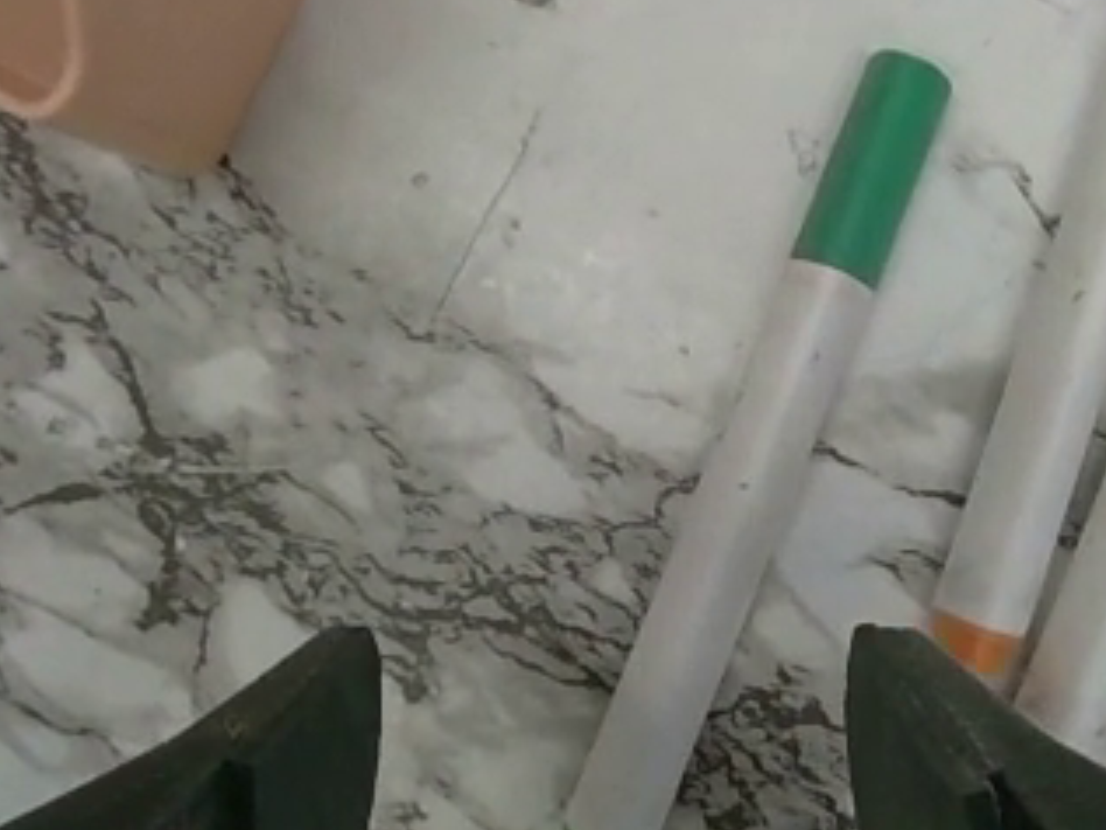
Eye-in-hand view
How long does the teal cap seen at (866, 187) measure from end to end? 3.0 centimetres.
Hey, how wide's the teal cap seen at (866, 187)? 1.2 centimetres.
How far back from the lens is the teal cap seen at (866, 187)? 18.7 centimetres.
